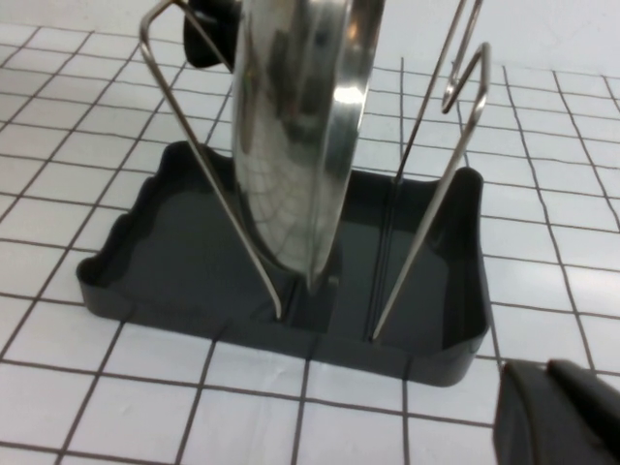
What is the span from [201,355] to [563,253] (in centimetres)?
23.7

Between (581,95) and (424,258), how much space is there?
11.19 inches

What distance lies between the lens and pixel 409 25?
522 mm

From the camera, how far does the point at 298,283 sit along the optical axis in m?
0.34

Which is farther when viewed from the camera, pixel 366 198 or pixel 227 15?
pixel 366 198

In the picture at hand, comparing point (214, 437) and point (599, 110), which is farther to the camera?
point (599, 110)

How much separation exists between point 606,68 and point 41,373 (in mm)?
534

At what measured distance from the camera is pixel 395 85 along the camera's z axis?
1.716 feet

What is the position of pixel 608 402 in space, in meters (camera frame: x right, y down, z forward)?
(0.049, 0.025, 0.096)

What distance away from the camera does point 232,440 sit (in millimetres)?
266

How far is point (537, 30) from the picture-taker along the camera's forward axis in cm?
52.4

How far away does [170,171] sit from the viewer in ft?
1.29

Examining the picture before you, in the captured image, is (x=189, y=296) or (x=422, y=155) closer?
(x=189, y=296)

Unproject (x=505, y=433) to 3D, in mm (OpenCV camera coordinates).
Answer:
(36, 35, 109)

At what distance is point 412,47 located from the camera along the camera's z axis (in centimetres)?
53.8

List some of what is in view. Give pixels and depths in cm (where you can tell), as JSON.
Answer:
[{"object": "shiny lid", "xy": [295, 126]}, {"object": "dark grey tray", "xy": [427, 359], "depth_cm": 28.1}]

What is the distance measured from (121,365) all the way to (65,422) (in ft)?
0.12

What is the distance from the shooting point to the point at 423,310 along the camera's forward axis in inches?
13.09
